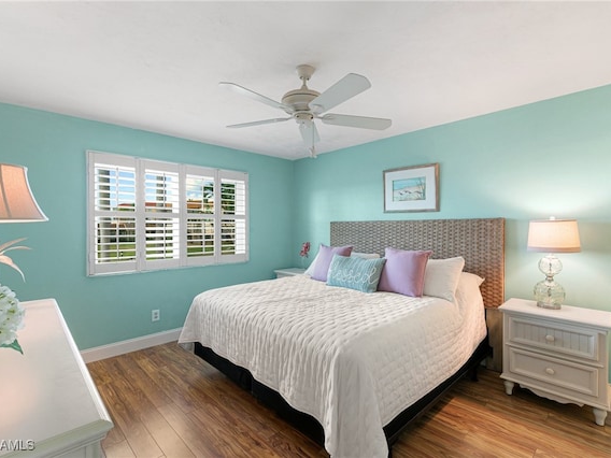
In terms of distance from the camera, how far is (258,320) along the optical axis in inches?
85.4

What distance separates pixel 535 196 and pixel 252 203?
336 centimetres

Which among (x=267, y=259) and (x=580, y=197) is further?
(x=267, y=259)

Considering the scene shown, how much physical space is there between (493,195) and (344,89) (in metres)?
2.14

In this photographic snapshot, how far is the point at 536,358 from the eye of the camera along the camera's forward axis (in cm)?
237

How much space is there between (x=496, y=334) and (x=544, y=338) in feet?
2.08

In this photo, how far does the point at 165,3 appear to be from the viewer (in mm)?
1498

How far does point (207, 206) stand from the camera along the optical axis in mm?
4026

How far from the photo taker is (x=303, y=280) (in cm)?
345

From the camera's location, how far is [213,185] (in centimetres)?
408

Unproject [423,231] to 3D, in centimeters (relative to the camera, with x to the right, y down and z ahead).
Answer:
(132, 3, 344)

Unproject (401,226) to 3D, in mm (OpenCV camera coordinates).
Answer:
(1138, -31, 3614)

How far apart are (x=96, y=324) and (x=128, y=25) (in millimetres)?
2849

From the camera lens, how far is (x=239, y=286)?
10.1 ft

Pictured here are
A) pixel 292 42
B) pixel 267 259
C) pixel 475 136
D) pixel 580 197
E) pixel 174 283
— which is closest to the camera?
pixel 292 42

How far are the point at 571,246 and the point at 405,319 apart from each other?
4.70 feet

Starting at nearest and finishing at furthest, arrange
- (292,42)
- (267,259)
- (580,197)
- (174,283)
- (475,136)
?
(292,42)
(580,197)
(475,136)
(174,283)
(267,259)

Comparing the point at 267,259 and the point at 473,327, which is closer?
the point at 473,327

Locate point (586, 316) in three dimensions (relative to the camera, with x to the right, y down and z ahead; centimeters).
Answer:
(206, 64, 225)

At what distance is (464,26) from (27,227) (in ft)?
12.3

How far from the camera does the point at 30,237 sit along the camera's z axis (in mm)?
2811

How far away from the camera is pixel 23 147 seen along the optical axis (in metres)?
2.77

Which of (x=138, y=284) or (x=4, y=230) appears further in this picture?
(x=138, y=284)
